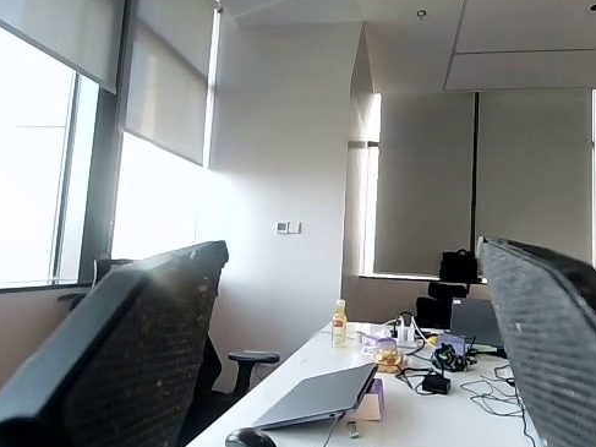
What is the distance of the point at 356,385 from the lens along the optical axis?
0.877 metres

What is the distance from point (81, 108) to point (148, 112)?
0.359 meters

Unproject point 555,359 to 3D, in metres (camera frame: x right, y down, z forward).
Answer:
(0.045, 0.024, 0.060)

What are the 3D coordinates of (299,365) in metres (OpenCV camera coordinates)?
(0.007, 0.471, 1.235)

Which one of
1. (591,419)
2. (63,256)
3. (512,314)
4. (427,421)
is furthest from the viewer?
(63,256)

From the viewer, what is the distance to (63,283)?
1.499 meters

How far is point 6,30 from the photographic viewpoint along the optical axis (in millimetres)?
1454

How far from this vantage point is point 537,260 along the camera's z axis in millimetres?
66

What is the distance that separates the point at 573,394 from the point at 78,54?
2.085 metres

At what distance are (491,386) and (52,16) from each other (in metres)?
2.106

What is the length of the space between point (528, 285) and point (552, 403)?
21 mm

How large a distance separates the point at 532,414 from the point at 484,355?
1558 mm

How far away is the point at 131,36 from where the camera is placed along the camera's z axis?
1982 millimetres

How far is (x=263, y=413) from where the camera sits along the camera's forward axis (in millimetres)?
878

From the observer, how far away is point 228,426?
807 millimetres

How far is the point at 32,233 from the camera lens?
5.297 feet

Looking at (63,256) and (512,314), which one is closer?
(512,314)

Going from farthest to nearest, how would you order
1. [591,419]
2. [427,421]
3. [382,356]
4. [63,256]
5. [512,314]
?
1. [63,256]
2. [382,356]
3. [427,421]
4. [512,314]
5. [591,419]

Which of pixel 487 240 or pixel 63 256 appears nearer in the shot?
pixel 487 240

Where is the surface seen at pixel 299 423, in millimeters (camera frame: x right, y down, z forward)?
(4, 409, 764)

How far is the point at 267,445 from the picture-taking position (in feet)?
2.307

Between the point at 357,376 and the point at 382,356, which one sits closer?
the point at 357,376

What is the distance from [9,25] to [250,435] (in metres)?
1.622
